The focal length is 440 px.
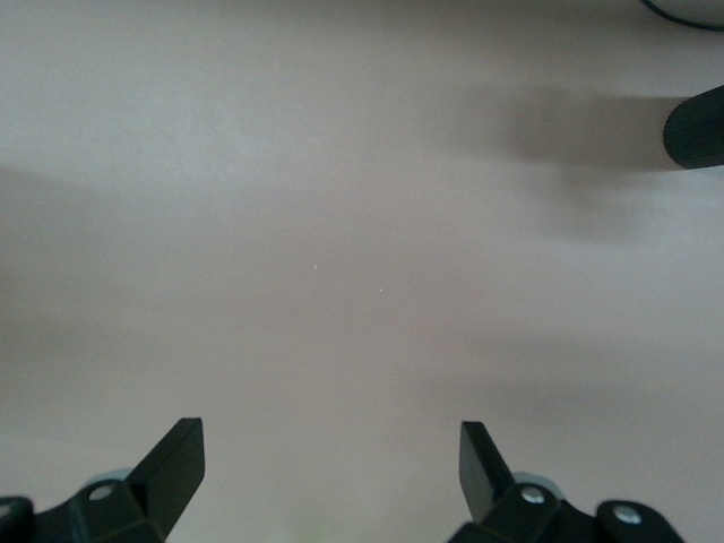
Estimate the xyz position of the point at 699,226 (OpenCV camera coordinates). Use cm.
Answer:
(46.9, -6.5, 60.7)

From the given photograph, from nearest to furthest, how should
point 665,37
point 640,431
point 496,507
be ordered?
point 496,507 → point 665,37 → point 640,431

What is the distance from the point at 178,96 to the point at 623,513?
2.183ft

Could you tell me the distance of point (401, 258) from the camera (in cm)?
62.4

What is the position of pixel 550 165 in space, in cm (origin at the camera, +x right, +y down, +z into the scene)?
(25.6, -14.8, 60.1)

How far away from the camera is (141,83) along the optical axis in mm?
599

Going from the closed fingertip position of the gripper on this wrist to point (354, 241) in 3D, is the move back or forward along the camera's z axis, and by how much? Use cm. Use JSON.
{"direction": "forward", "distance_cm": 45.8}

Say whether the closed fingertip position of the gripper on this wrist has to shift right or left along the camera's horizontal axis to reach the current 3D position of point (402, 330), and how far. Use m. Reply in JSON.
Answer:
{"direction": "right", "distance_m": 0.065}

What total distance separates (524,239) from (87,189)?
2.053 feet

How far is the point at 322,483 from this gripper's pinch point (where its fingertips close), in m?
0.578

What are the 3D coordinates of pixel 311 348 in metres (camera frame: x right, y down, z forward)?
(-0.078, 0.111, 0.645)

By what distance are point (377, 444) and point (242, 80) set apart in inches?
22.01

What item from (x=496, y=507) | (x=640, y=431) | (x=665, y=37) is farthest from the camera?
(x=640, y=431)

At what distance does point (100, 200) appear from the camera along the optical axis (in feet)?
2.044

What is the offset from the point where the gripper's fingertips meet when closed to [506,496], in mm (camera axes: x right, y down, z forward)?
(46, -5, -57)

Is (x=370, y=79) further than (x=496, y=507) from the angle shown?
Yes

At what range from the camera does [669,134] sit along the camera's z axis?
57.5cm

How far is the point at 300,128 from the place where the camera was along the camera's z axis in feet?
1.979

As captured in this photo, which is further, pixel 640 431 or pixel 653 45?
pixel 640 431

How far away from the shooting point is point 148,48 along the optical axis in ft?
1.945

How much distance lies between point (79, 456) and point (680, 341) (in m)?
0.926

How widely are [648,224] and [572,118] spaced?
0.184 m

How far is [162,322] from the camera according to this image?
646 millimetres

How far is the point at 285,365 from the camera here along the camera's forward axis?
65.0 cm

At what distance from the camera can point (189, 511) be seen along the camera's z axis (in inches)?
27.05

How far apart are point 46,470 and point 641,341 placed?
3.050ft

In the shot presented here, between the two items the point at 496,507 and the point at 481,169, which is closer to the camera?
the point at 496,507
